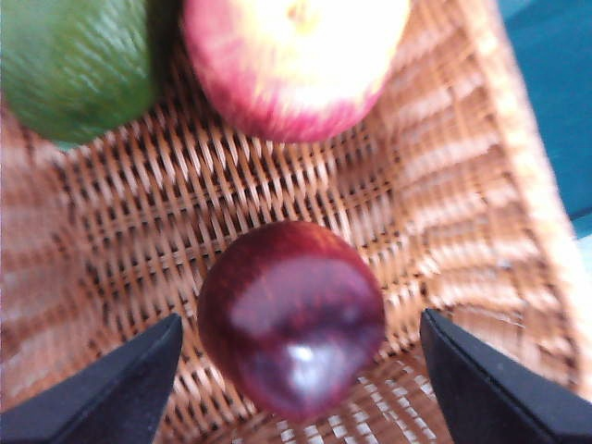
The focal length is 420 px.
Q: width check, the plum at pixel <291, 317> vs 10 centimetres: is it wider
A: Nope.
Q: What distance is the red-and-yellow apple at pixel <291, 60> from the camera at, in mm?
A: ~120 millimetres.
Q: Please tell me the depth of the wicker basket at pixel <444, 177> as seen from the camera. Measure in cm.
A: ~16.4 centimetres.
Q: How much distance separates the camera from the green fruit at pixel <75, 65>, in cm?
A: ~12.7 centimetres.
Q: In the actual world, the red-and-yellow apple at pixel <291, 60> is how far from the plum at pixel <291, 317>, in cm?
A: ~7.3 centimetres.
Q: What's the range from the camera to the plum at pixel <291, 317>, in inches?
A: ~4.7 inches.
